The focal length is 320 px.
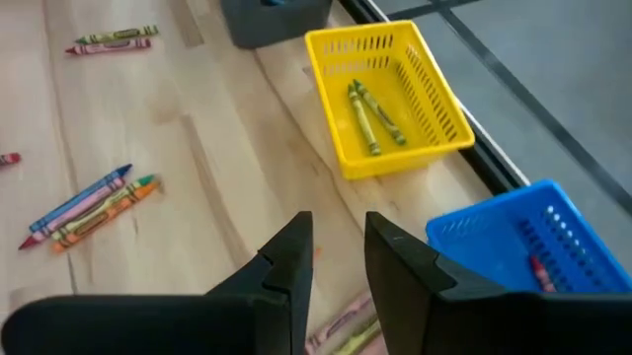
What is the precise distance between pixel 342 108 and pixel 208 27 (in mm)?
205

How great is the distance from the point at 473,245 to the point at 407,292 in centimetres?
23.3

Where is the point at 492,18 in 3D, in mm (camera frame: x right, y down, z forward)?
(935, -850, 1696)

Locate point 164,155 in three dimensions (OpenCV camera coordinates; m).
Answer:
(-0.147, -0.021, 0.308)

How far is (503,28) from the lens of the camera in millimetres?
1665

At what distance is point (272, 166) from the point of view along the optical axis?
30.6 cm

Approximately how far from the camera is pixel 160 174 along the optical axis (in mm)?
298

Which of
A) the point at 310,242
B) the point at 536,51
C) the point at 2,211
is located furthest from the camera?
the point at 536,51

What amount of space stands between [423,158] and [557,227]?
0.112m

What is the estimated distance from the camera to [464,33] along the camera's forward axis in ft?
5.356

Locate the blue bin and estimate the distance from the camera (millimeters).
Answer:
[522, 257], 268 millimeters

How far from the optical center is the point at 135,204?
284 mm

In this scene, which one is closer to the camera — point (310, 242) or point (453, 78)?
point (310, 242)

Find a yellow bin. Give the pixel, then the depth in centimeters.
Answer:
[389,94], 34.5 centimeters

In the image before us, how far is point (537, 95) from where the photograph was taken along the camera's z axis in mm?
1455

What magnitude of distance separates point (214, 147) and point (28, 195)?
16.8 centimetres

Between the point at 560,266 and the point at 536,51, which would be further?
the point at 536,51

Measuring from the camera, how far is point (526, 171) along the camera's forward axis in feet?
4.149

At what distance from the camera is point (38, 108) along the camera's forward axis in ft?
1.079
